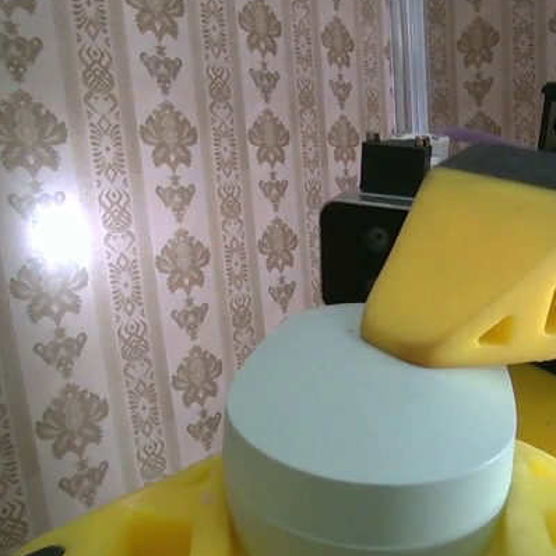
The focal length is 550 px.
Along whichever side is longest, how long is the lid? 0.038 metres
